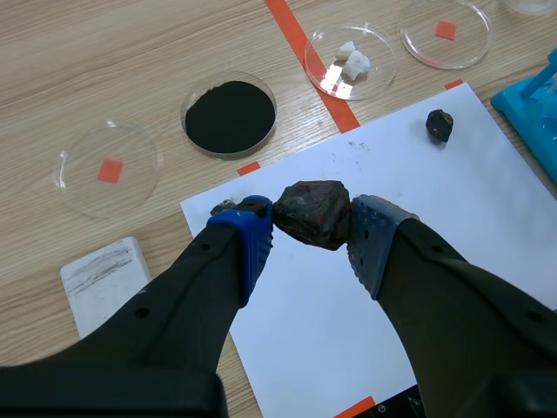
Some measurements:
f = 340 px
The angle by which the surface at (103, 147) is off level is 0°.
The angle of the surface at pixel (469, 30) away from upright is 89°.
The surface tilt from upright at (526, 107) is 81°.
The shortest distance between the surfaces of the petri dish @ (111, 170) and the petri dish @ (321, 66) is 0.161 meters.
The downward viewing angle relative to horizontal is 71°.
